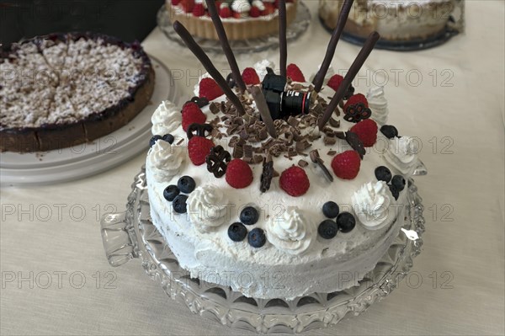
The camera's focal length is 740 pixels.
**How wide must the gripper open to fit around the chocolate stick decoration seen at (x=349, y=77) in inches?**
About 0.3 inches, judging by the image.

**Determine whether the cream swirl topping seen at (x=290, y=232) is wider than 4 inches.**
No.

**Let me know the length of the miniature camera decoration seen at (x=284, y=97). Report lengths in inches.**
My estimate is 2.1 inches.

